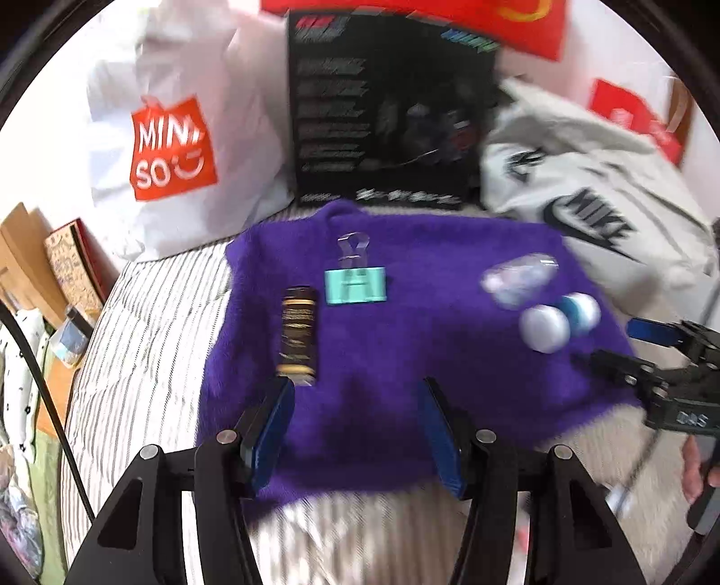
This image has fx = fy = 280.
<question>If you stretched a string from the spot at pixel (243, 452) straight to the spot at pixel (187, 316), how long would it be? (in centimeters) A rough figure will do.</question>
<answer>19cm.</answer>
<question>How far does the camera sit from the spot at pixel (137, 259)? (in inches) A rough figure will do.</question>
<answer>9in.</answer>
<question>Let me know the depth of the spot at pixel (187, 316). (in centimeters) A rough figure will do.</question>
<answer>21cm.</answer>
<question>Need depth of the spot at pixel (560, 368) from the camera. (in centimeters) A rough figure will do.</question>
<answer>18cm.</answer>
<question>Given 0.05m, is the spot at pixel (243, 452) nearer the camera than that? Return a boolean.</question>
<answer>False</answer>
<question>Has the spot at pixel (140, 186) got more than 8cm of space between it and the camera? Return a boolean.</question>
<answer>True</answer>
